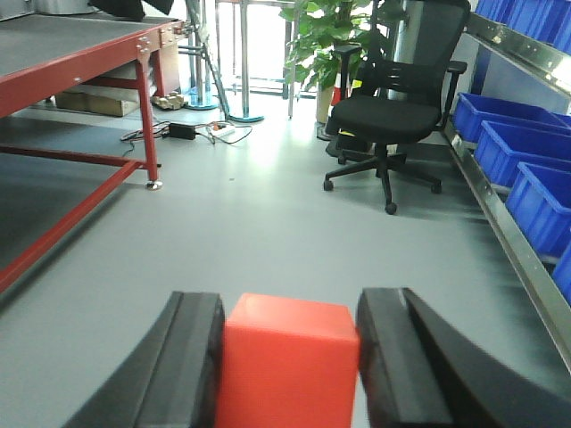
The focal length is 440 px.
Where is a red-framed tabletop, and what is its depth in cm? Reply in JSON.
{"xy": [81, 53], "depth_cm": 153.2}
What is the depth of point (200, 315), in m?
0.095
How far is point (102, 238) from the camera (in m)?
1.881
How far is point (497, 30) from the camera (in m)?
1.805
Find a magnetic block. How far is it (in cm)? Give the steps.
Pixel: (287, 369)
Edges: (222, 359), (357, 372)
Span in the image = sqrt((357 - 222)**2 + (372 - 359)**2) = 136 px
Real span ~ 2.9 cm
Depth = focal length * real span / span in the image = 440 * 2.9 / 136 = 9.4 cm
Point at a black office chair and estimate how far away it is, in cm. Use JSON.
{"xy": [393, 117], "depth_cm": 208.4}
